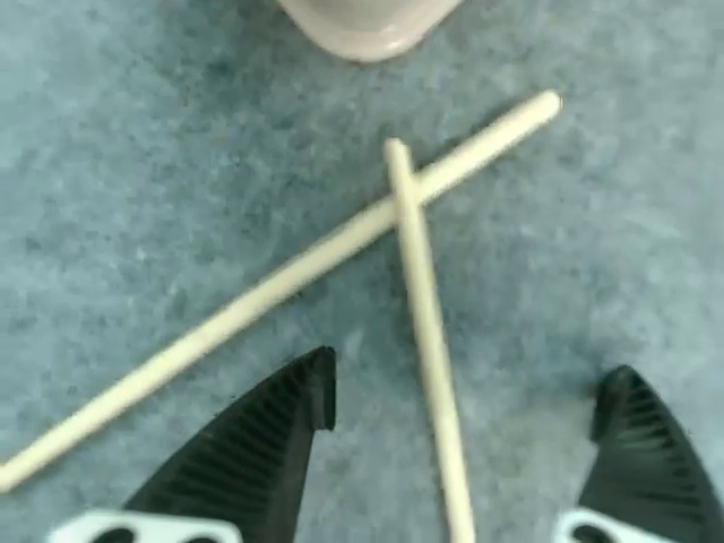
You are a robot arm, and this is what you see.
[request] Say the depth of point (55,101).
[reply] Approximately 149 millimetres.
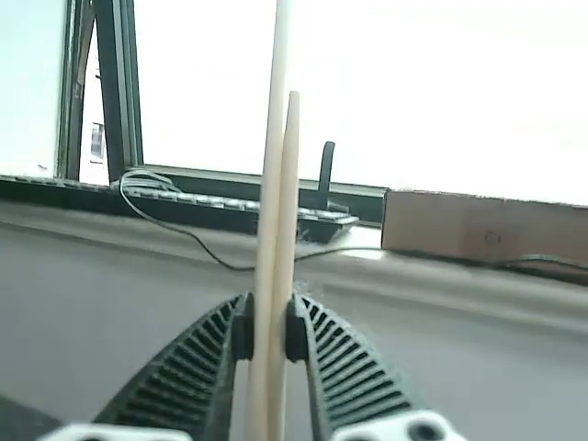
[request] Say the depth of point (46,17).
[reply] Approximately 683 millimetres.
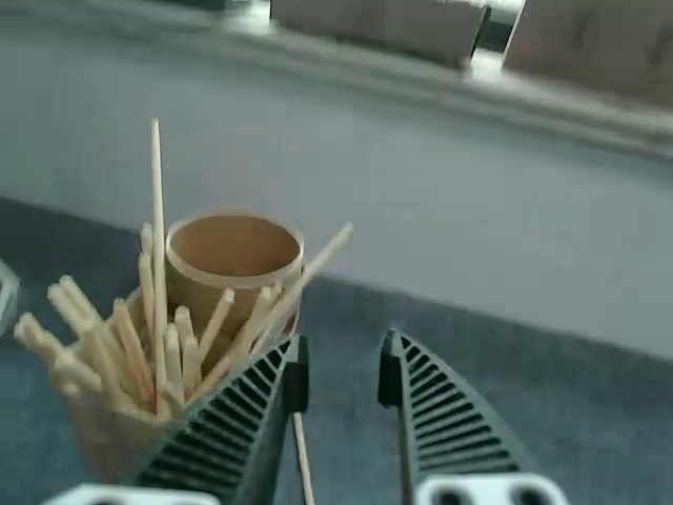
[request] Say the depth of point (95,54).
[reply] Approximately 493 millimetres.
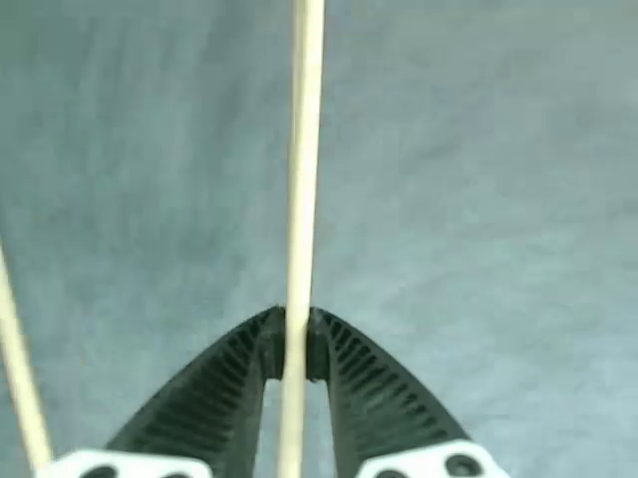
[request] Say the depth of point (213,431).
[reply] Approximately 84 millimetres.
